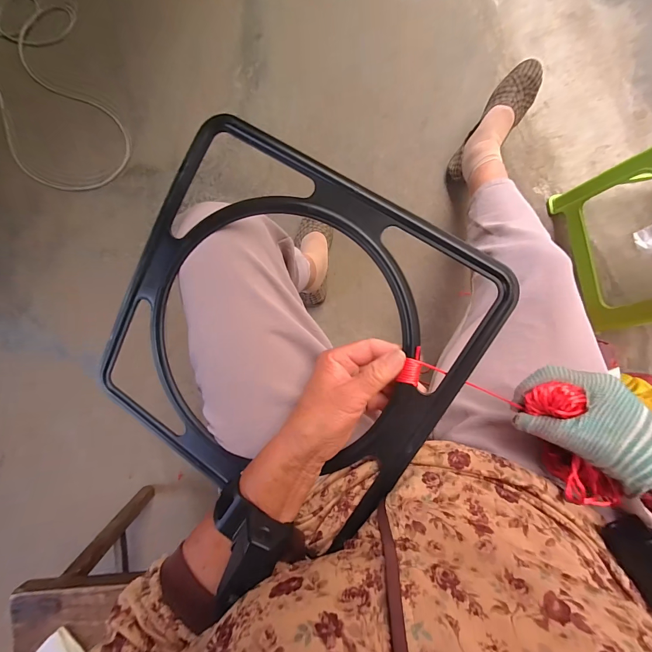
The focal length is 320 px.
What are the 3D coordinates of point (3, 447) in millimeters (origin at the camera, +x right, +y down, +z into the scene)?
(-1146, 432, 1153)

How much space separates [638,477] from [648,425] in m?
0.041

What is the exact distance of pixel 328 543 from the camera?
29.9 cm

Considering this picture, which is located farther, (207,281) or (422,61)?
(422,61)

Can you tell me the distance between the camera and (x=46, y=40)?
0.972 m

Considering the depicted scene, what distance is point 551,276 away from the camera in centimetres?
42.2

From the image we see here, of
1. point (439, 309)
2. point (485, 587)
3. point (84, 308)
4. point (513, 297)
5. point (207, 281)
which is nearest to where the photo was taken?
point (485, 587)

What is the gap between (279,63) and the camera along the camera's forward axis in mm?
884

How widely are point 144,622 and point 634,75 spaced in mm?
1342

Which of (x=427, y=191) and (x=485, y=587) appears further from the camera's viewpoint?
(x=427, y=191)

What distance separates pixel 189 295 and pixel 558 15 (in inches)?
45.40

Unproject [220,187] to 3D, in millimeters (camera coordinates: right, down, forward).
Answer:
(-289, -381, 891)

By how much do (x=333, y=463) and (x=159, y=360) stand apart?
0.210 m

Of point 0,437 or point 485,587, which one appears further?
point 0,437

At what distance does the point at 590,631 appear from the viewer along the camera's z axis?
0.164 m

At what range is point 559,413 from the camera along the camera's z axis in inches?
10.80

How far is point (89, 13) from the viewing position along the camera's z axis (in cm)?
93.9

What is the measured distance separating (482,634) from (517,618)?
21 millimetres

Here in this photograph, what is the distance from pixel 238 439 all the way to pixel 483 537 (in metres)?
0.225

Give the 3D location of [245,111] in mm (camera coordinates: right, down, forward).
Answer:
(-223, -597, 904)

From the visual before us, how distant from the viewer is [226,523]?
0.274 meters

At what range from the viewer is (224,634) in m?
0.197

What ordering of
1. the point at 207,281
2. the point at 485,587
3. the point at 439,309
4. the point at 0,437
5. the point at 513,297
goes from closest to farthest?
the point at 485,587
the point at 513,297
the point at 207,281
the point at 439,309
the point at 0,437
